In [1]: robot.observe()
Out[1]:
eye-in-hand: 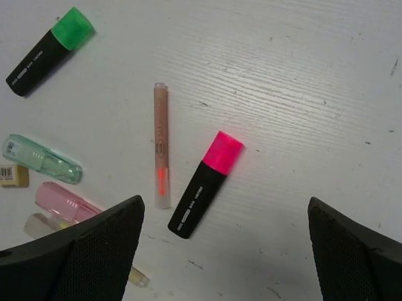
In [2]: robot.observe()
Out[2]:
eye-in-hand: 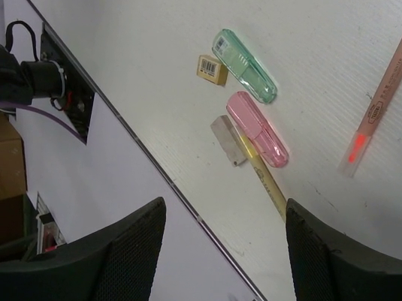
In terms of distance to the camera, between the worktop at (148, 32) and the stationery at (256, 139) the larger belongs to the worktop.
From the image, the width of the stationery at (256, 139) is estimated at 2.5 centimeters.
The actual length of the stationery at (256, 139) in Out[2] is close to 8.7 centimeters.
